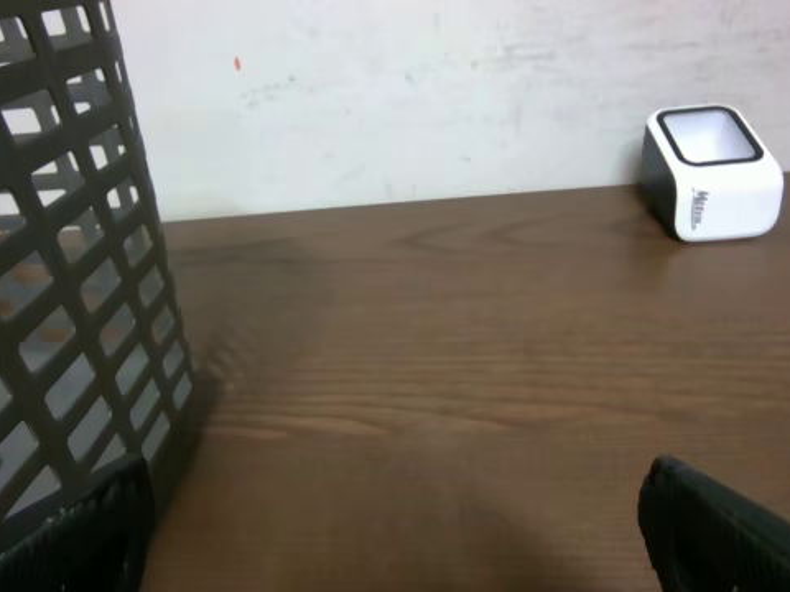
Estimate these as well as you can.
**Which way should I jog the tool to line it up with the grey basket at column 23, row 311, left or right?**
Left

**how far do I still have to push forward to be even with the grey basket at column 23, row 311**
3.5 inches

